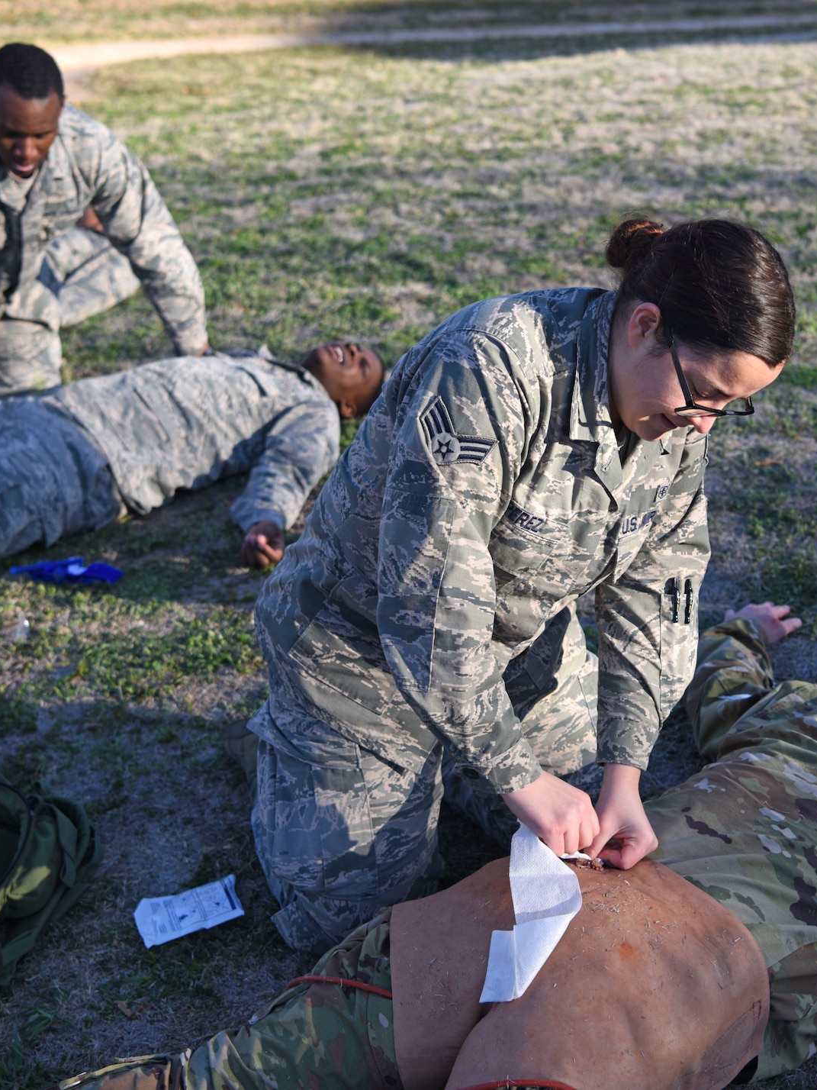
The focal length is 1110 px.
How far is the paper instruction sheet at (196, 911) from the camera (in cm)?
279.3
